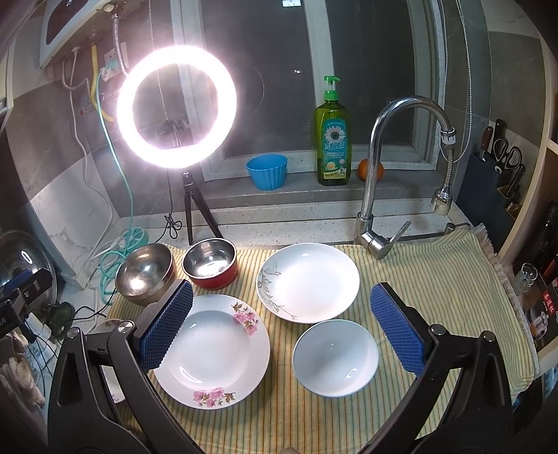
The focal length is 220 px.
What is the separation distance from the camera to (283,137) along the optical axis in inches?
23.66

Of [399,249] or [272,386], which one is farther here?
[399,249]

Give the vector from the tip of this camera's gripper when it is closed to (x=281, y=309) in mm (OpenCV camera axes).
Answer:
(1, 110, 207)

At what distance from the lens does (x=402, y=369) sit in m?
0.23

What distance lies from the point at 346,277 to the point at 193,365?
30.3cm

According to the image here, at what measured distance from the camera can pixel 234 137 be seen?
0.60 meters

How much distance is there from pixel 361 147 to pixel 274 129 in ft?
0.90

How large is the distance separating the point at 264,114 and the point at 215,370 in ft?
2.00

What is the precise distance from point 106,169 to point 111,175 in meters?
0.03

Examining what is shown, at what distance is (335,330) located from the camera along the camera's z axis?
26.0cm

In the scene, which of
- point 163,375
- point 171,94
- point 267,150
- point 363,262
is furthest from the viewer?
point 267,150

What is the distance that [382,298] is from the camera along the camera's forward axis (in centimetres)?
9.5

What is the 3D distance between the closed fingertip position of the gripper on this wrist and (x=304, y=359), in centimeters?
18.5

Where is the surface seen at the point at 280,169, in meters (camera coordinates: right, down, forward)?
(0.000, -0.132, 0.539)

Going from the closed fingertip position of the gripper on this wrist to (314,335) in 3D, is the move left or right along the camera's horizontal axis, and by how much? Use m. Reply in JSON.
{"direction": "right", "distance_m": 0.045}

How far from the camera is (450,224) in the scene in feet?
1.38

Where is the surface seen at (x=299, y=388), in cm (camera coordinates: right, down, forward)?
(2.6, 23.4, 23.4)

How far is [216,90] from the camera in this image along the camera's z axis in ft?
1.11

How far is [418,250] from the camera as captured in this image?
1.302 feet

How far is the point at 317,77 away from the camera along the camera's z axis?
475 millimetres

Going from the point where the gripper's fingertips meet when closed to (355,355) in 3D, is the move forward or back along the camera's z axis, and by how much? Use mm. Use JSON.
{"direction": "forward", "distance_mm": 111}

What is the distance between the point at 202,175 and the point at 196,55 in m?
0.42

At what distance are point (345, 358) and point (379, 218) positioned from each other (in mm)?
415

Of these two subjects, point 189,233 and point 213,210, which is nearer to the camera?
point 189,233

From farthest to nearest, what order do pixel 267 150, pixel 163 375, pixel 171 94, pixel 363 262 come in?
pixel 267 150, pixel 171 94, pixel 363 262, pixel 163 375

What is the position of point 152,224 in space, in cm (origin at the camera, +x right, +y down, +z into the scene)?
(-42.6, 1.0, 63.0)
